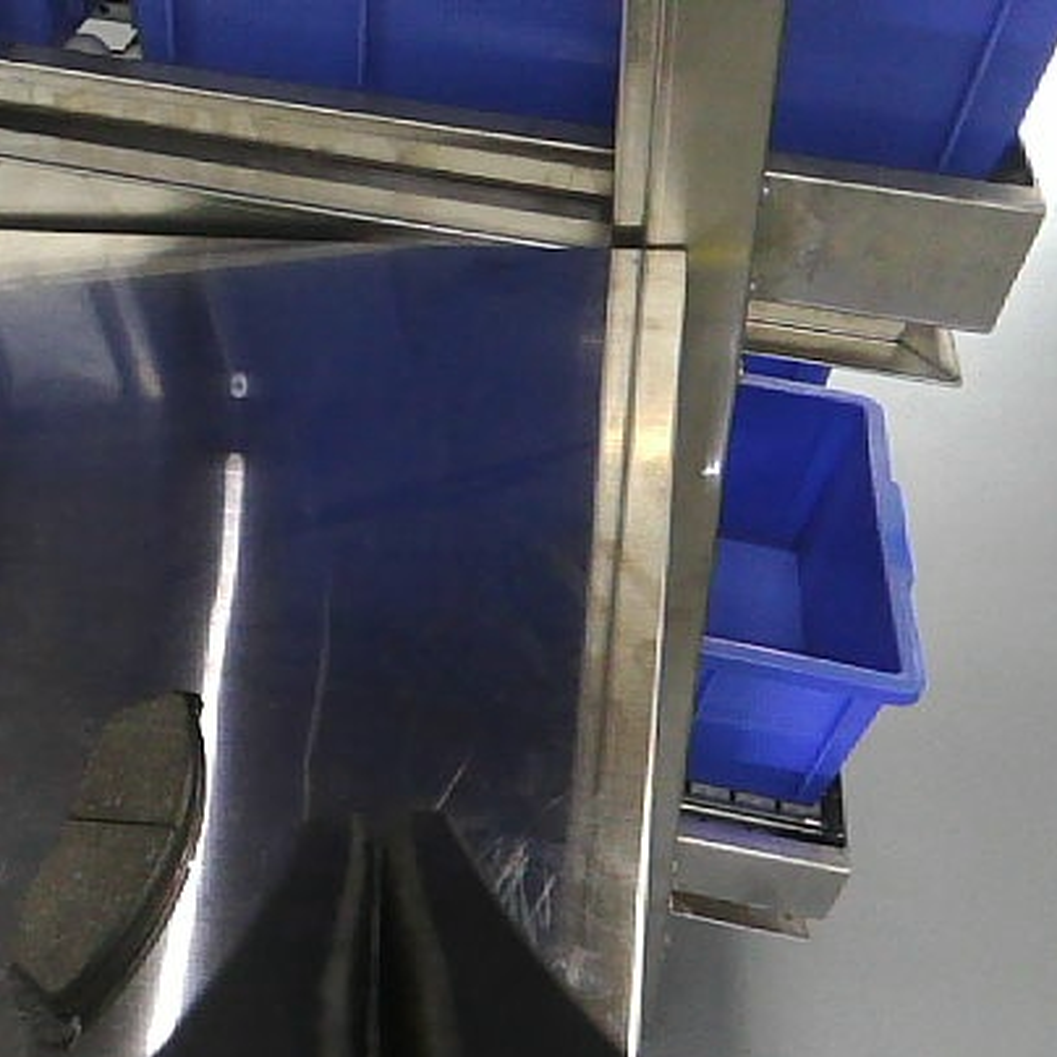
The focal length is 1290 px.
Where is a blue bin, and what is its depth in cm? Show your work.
Location: (788, 511)
Edges: (795, 798), (847, 396)
Apparent size = √((847 − 795)² + (798 − 396)²) = 405 px
True size ≈ 36.7 cm
Distance = focal length × true size ÷ apparent size = 1290 × 36.7 ÷ 405 = 116.9 cm
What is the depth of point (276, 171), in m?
0.65
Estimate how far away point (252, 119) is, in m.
0.65
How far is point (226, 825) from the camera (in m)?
0.38
